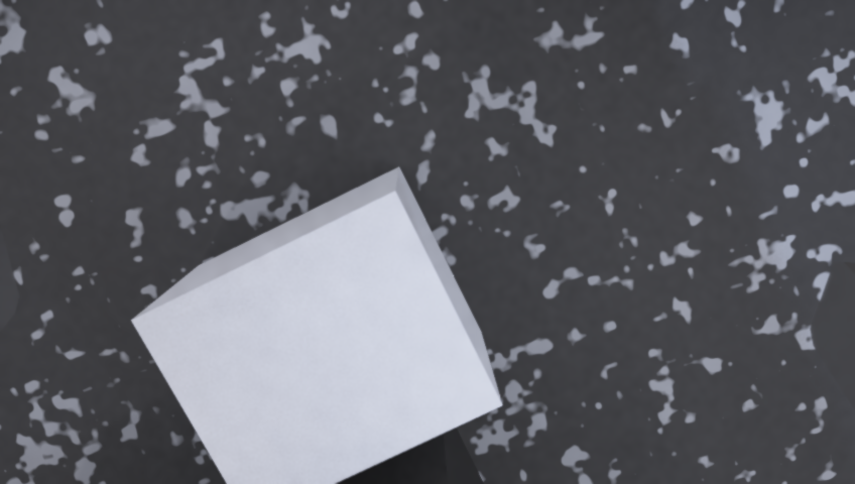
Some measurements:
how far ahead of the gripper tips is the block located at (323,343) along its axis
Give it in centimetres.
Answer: about 2.6 cm
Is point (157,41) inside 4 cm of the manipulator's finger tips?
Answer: no
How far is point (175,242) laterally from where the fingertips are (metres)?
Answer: left by 0.055 m
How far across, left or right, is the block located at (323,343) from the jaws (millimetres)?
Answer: left by 17 mm
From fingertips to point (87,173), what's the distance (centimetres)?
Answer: about 10.5 cm
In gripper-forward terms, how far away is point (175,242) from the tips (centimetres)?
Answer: about 6.8 cm
